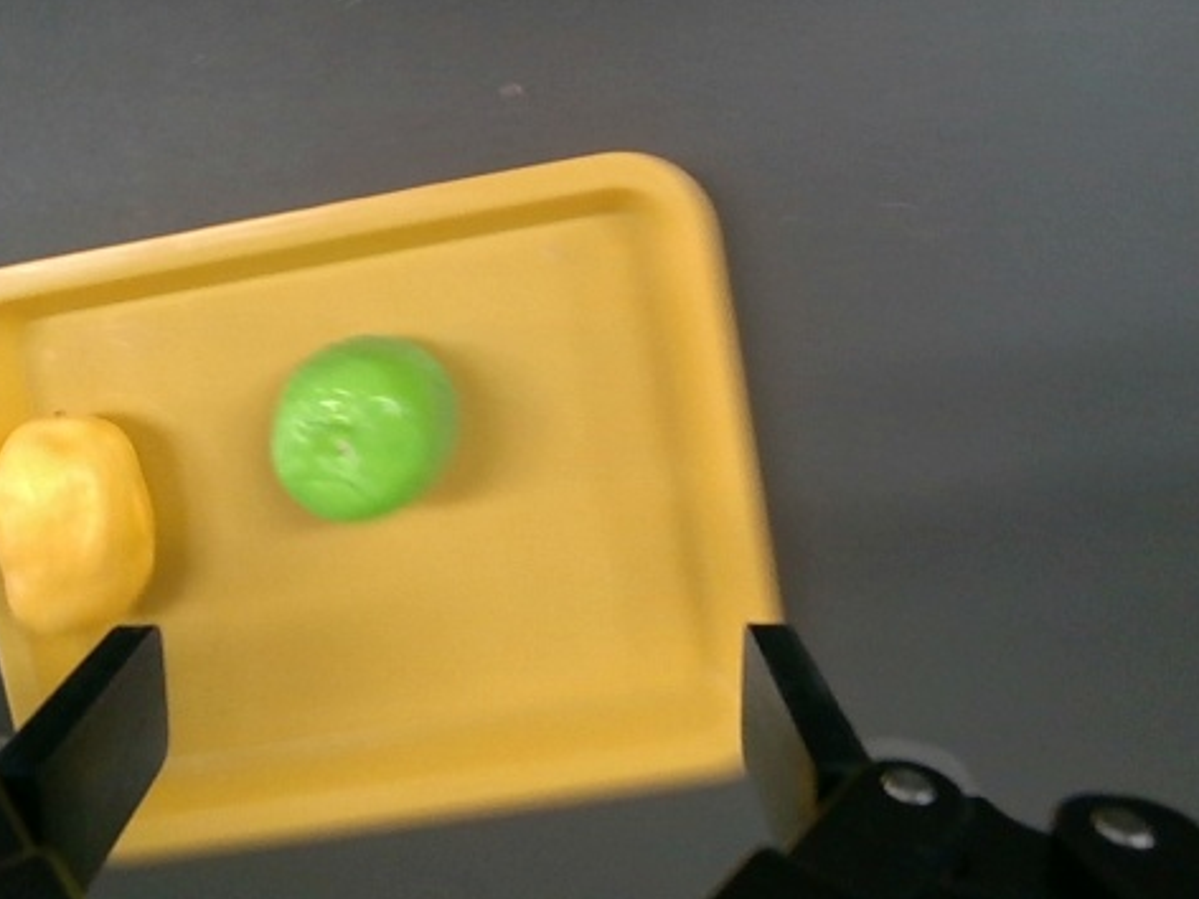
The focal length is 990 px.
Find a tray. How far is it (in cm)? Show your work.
Pixel: (524, 638)
Opposite edges: (309, 211), (416, 822)
Size in pixels = √((416 − 309)² + (822 − 211)²) = 620 px
True size ≈ 26.3 cm
Distance from the camera = focal length × true size ÷ size in pixels = 990 × 26.3 ÷ 620 = 42.0 cm
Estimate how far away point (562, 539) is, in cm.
43.8
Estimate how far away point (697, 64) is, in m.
0.420
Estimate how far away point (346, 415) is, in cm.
36.1
